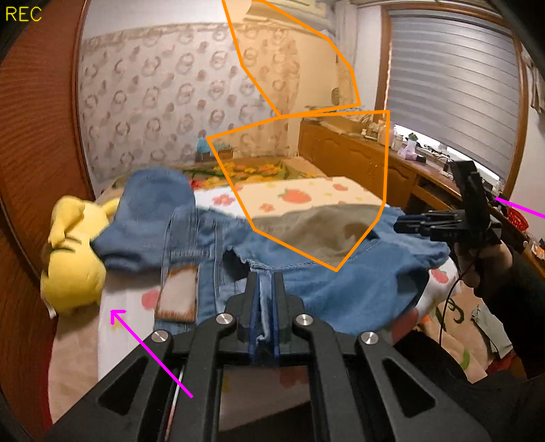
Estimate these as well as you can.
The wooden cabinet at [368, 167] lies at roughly 1.60 metres from the camera.
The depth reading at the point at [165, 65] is 1.38 metres.
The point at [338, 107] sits 2.02 metres from the camera.
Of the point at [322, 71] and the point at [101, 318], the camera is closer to the point at [101, 318].
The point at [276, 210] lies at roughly 0.47 metres from the camera.
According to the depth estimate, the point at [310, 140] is 2.22 metres from the camera.
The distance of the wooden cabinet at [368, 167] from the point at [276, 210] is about 1.49 metres.
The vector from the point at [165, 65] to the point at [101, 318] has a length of 2.18 metres.
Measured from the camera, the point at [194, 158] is 2.06 metres away.
